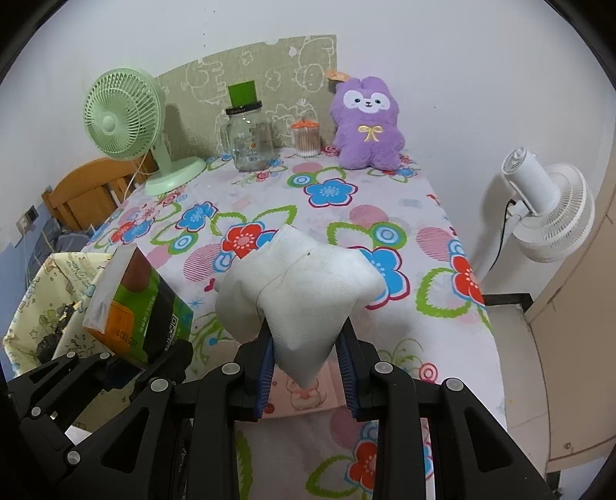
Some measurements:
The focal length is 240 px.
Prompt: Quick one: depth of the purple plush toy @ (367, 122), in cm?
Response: 36.2 cm.

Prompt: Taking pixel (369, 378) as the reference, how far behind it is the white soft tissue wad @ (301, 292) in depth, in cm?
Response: 3.9 cm.

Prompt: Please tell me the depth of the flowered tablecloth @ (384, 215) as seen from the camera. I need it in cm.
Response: 30.5 cm.

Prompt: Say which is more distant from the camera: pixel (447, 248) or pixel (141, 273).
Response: Pixel (447, 248).

